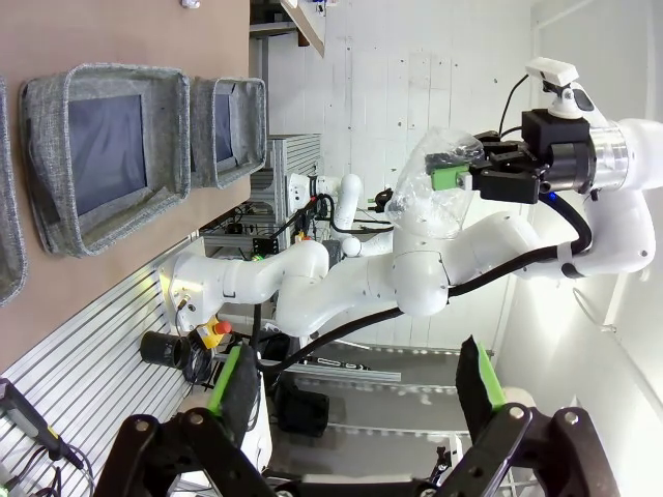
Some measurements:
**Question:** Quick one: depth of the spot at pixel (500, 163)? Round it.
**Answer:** 35cm or so.

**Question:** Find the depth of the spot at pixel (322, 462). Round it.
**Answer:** The spot at pixel (322, 462) sits about 297cm away.

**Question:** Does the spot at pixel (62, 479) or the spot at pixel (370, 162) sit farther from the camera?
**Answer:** Probably the spot at pixel (370, 162).

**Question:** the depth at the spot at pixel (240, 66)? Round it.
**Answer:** Somewhere near 90cm.

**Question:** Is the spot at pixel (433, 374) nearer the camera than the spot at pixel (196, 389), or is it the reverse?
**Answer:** The spot at pixel (196, 389) is closer.

